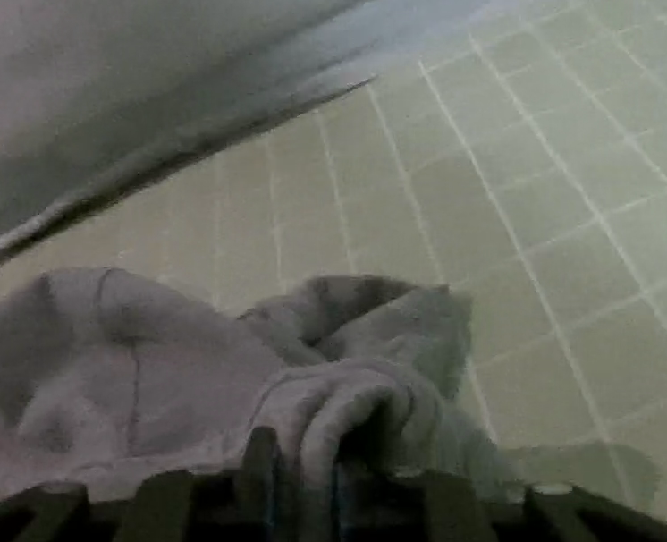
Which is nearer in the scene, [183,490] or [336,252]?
[183,490]

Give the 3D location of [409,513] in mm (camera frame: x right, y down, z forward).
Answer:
(11, 34, 88)

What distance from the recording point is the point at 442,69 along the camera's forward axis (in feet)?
1.334

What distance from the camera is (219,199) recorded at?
1.366 ft

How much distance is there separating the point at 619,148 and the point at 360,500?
25.8 centimetres

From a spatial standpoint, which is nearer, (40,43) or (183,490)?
(183,490)

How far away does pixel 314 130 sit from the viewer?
424 millimetres

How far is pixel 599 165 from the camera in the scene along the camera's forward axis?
0.294m

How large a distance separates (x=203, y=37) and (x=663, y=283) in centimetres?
31.8

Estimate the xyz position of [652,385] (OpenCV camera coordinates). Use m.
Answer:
(0.110, 0.039, 0.211)

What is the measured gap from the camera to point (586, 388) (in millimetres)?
222

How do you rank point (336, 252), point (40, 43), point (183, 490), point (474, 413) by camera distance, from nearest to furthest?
point (183, 490) → point (474, 413) → point (336, 252) → point (40, 43)

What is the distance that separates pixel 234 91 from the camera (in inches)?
17.82

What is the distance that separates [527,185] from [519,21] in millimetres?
164

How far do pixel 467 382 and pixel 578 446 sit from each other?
0.052m

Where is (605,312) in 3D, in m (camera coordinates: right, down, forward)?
(0.103, 0.015, 0.240)

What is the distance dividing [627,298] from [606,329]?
0.054 feet

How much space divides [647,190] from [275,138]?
0.814 ft

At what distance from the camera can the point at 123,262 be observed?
41.6cm

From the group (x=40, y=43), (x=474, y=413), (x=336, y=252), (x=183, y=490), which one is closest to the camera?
(x=183, y=490)

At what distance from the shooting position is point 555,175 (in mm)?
302

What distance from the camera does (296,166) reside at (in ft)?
1.328
